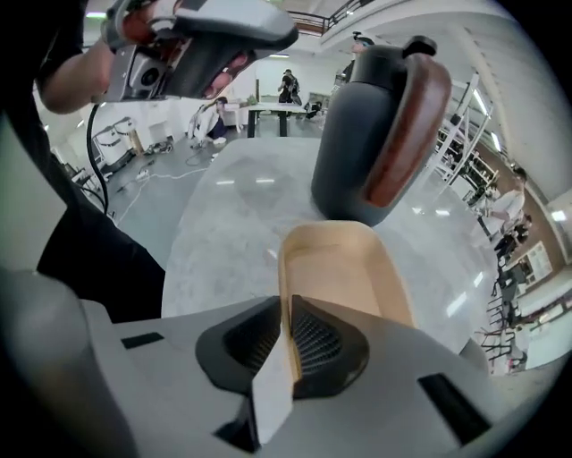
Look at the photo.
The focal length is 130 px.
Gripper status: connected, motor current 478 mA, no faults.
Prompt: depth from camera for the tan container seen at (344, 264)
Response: Approx. 14.4 cm

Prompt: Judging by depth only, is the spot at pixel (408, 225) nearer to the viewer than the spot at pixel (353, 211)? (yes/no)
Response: No

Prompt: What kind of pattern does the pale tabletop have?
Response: Cloudy, marble-like mottling

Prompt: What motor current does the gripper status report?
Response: 478 mA

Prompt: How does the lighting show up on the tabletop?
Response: Overhead lights make small bright reflections on its glossy surface.

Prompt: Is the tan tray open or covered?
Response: It is open, with no lid over it.

